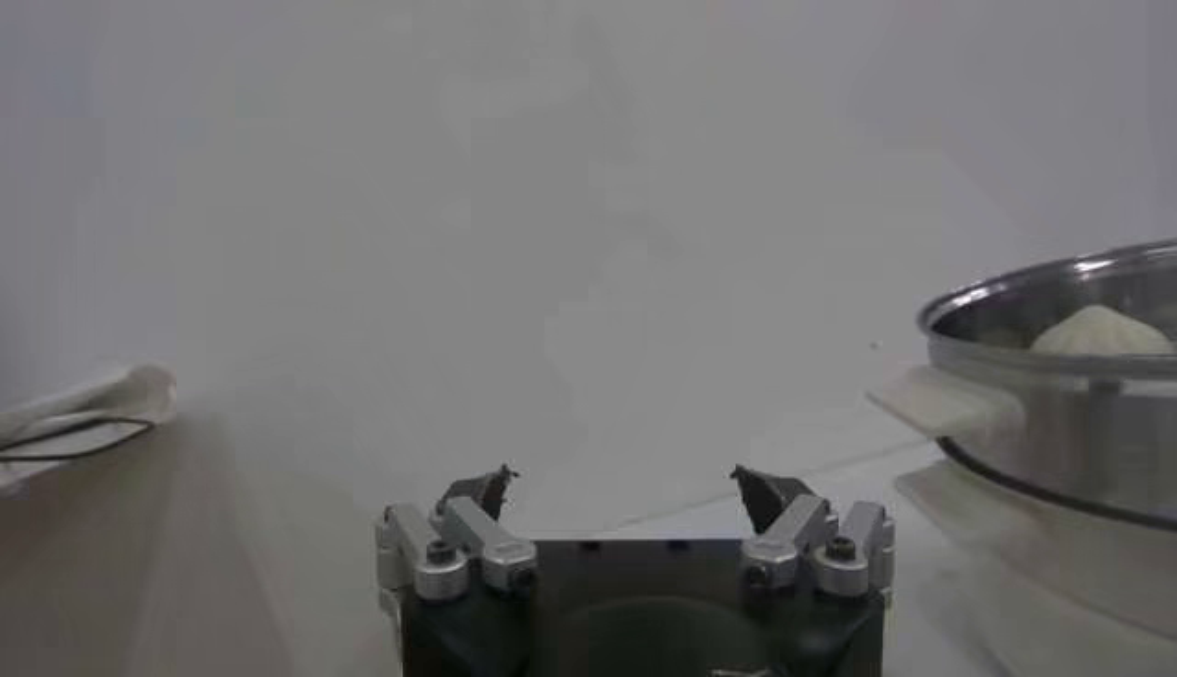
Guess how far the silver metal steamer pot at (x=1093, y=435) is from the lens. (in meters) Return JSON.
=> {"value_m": 0.258}
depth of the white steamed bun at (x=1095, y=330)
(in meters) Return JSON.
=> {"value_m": 0.382}
